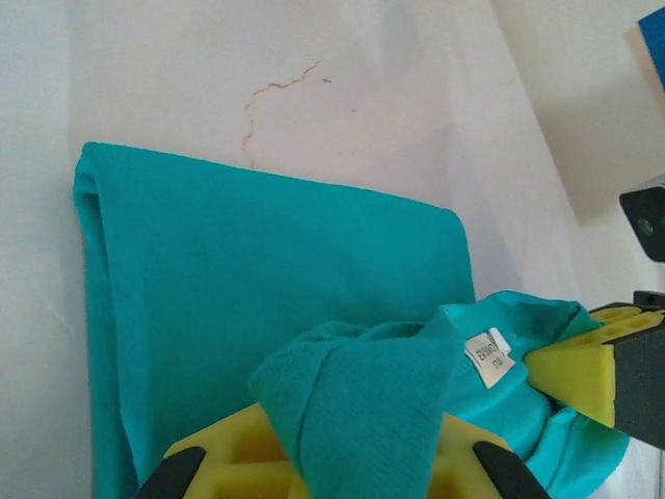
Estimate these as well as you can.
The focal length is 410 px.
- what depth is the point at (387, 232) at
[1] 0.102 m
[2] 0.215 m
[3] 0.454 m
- 2
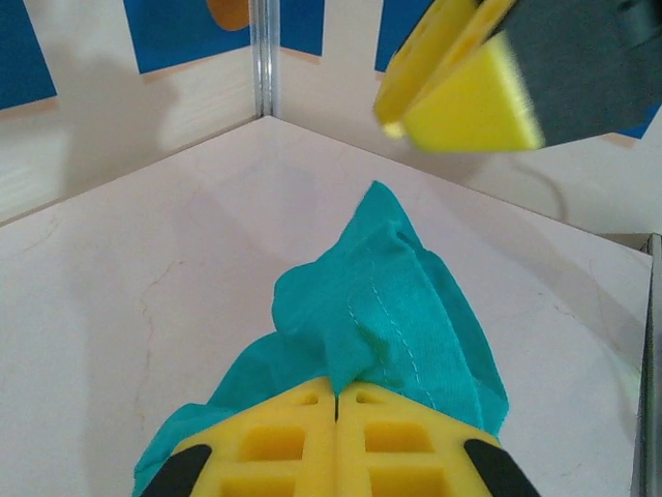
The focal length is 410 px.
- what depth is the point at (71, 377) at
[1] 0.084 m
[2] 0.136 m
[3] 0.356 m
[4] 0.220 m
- 3
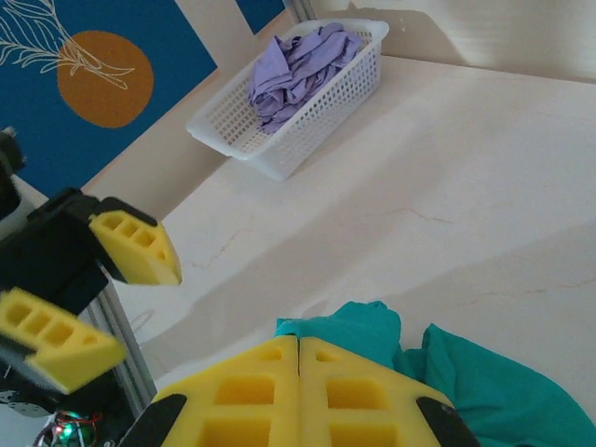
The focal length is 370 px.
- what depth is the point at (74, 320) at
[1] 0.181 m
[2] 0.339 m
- 1
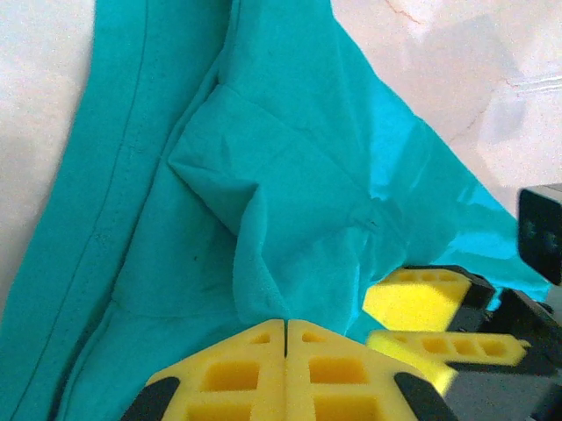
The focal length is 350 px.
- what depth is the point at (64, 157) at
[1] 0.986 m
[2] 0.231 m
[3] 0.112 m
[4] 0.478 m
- 3
